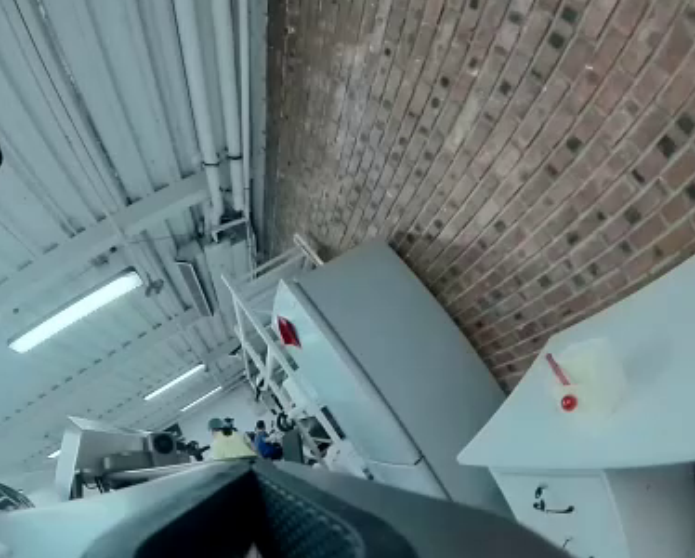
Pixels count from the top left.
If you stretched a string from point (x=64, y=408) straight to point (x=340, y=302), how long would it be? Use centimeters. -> Just about 442.2 cm.
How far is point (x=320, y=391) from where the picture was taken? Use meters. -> Close to 1.327 m.
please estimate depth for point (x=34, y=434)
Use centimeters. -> I'd say 207.1 cm.
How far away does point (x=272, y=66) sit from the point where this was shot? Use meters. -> Around 1.362 m.
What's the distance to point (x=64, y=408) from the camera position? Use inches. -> Around 92.9 in.
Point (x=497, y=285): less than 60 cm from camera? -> No
